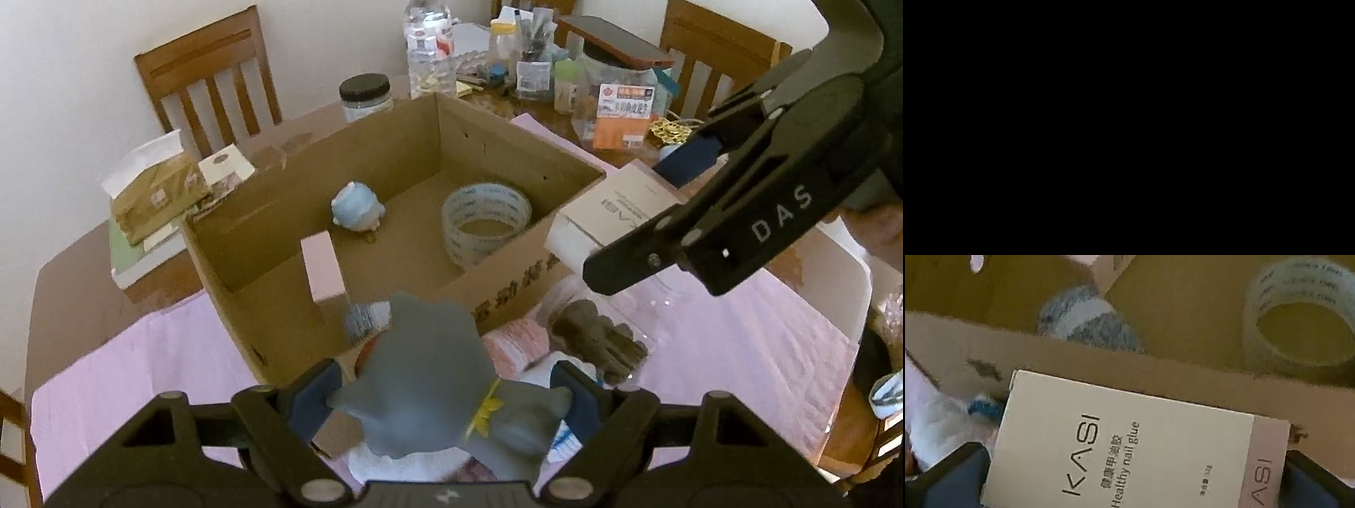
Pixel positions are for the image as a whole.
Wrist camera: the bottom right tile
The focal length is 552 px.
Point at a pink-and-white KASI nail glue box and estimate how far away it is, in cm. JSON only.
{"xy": [1138, 472], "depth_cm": 12.9}
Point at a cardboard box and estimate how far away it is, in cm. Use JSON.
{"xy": [1300, 406], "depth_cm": 23.2}
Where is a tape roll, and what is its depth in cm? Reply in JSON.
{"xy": [1311, 314], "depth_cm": 35.6}
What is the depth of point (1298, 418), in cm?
24.4
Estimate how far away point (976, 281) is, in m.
0.38
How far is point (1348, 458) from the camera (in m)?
0.27
